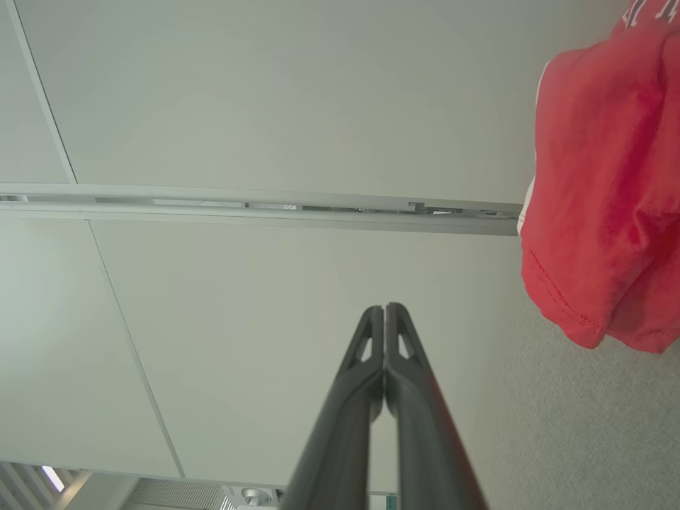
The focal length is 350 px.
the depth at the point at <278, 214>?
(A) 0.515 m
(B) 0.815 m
(B)
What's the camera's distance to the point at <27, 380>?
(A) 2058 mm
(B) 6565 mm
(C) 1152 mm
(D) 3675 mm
(C)
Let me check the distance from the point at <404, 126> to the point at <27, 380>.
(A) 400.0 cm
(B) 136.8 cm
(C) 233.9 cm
(B)
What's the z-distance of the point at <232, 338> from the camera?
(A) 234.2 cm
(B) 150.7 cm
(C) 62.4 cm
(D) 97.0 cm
(D)
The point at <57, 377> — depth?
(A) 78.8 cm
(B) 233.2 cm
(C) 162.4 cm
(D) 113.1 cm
(D)
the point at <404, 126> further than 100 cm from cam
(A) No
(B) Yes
(A)
